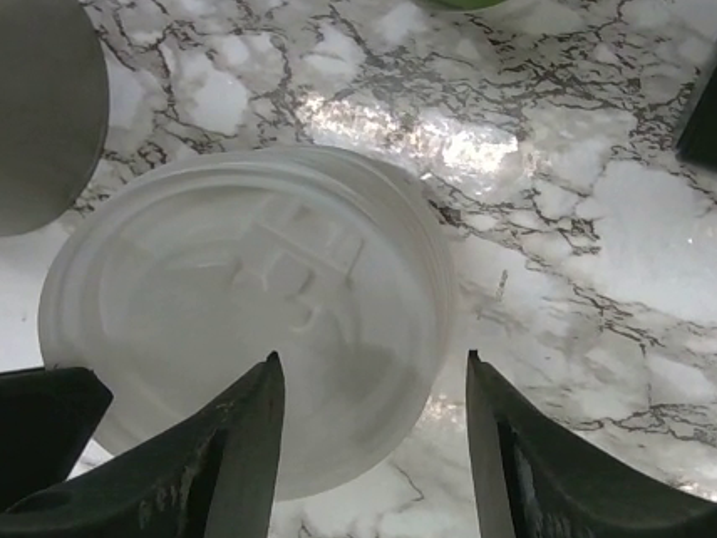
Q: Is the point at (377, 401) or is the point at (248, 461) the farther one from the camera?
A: Depth comparison of the point at (377, 401) and the point at (248, 461): the farther is the point at (377, 401).
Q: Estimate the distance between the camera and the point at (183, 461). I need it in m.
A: The distance from the camera to the point at (183, 461) is 0.090 m.
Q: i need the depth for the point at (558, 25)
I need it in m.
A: The distance between the camera and the point at (558, 25) comes out to 0.199 m.
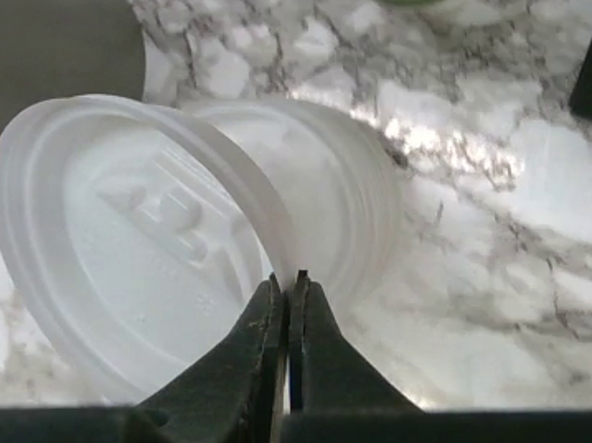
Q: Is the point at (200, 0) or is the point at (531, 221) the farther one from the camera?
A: Depth comparison of the point at (200, 0) and the point at (531, 221): the farther is the point at (200, 0).
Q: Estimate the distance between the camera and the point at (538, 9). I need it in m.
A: The distance from the camera to the point at (538, 9) is 0.252 m.
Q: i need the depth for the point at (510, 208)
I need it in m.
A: The distance between the camera and the point at (510, 208) comes out to 0.258 m.
